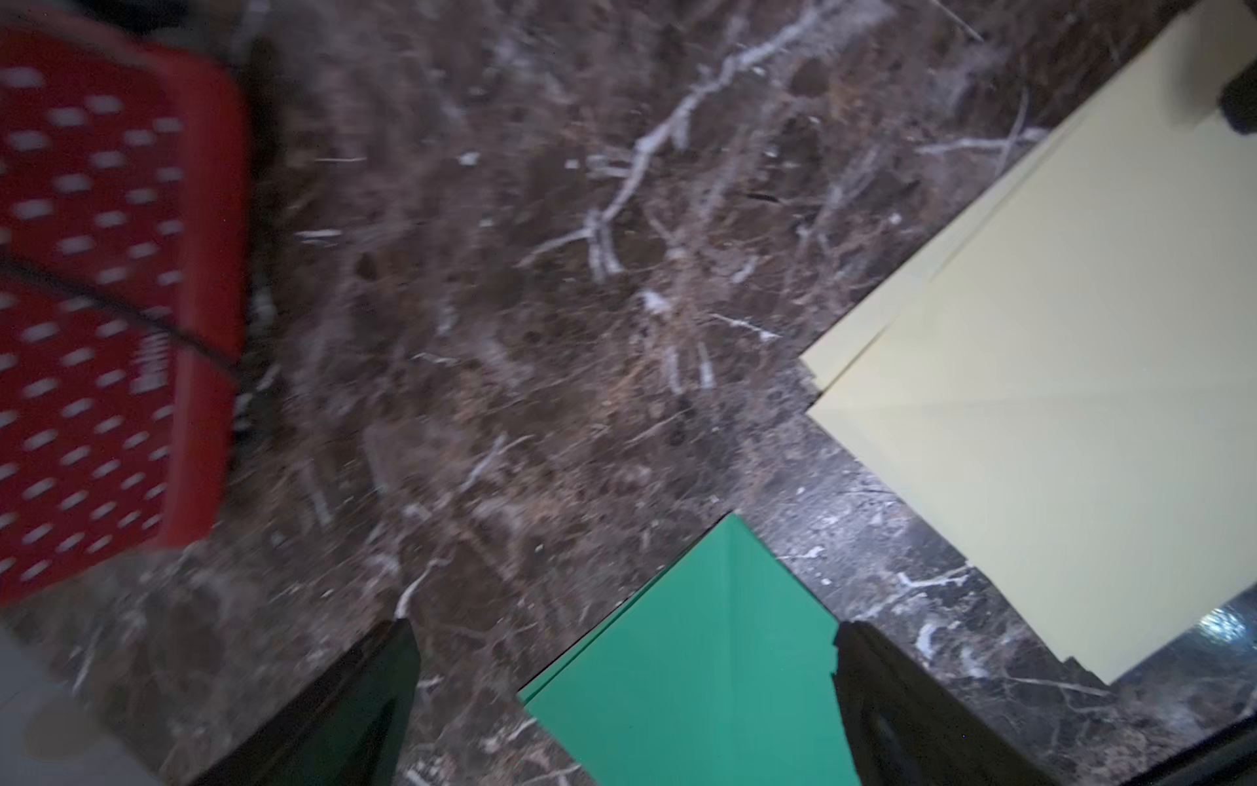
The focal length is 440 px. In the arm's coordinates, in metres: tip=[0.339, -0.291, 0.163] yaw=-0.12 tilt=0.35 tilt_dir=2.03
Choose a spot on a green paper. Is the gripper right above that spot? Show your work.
Green paper: at (691, 694)
Spot straight below the gripper: (678, 441)
Offset right in the picture: about 0.010 m
Offset up in the picture: about -0.149 m
Picture right, in the arm's axes = (cos(yaw), sin(yaw)) = (cos(-0.12), sin(-0.12)) = (0.993, -0.120)
Picture up, in the arm's axes = (-sin(yaw), cos(yaw)) = (0.120, 0.993)
Move = offset right * picture right + offset up * picture up = 0.010 * (0.993, -0.120) + (-0.149) * (0.120, 0.993) = (-0.008, -0.149) m
Target = tip + move = (0.339, -0.291) + (-0.008, -0.149) = (0.331, -0.440) m
Length of the move = sqrt((-0.008)^2 + (-0.149)^2) = 0.149 m
Lined up (within 0.02 m)? 0.149 >= 0.02, so no
